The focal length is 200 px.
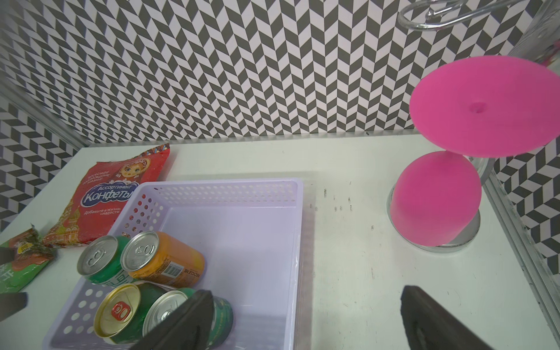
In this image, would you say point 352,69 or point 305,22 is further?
point 352,69

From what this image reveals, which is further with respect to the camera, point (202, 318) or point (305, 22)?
point (305, 22)

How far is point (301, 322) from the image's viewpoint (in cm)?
30.0

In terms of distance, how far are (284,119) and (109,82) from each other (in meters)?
0.431

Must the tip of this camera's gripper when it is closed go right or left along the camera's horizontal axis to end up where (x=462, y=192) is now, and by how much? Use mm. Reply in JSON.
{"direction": "right", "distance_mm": 148}

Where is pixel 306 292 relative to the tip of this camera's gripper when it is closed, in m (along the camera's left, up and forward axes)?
(-0.021, -0.118, 0.226)

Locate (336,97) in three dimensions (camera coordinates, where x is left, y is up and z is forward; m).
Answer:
(-0.100, 0.186, 0.459)

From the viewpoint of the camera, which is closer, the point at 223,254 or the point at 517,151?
the point at 517,151

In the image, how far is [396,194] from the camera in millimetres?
232

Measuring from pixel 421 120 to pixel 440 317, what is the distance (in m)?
0.107

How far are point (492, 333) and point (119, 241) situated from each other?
0.549m

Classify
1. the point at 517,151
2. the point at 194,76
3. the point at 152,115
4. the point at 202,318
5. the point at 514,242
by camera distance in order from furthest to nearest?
the point at 152,115
the point at 194,76
the point at 514,242
the point at 517,151
the point at 202,318

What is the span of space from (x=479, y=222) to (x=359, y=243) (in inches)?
7.91

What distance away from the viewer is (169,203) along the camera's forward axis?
0.438m

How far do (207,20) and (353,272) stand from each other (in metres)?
0.499

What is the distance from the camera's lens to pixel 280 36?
37.5 cm

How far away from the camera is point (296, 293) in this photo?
9.95 inches

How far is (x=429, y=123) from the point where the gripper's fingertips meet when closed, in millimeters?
126

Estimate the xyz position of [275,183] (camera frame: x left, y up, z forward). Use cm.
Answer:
(3.3, -0.2, 36.1)

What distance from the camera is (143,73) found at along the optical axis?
0.448 meters

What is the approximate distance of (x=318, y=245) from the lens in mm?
362

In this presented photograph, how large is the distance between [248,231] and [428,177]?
1.040ft

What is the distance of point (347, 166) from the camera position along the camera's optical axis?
0.452 metres

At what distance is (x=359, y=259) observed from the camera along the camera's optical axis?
34.0cm

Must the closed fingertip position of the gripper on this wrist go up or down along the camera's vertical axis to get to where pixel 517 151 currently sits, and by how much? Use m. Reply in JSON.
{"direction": "up", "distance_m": 0.067}

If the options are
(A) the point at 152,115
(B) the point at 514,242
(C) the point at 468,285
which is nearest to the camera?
(C) the point at 468,285

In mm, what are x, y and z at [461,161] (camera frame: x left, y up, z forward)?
(-141, 17, 165)
